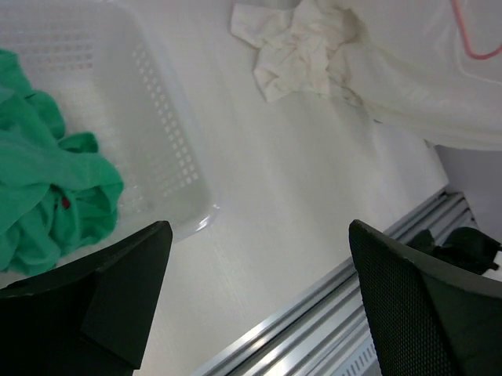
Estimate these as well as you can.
- If the gripper moves 3 cm forward, will its fingertips overshoot the green cloth seen at (61, 189)?
- no
- If the gripper stays put, does the white basket seen at (88, 52) need to shift left to align with it?
- no
- In the camera image, is the white basket seen at (88, 52) up or down from the green cloth seen at (61, 189)?
- up
- State whether the fingertips appear to the right or left of the green cloth seen at (61, 189) in the image.
- right
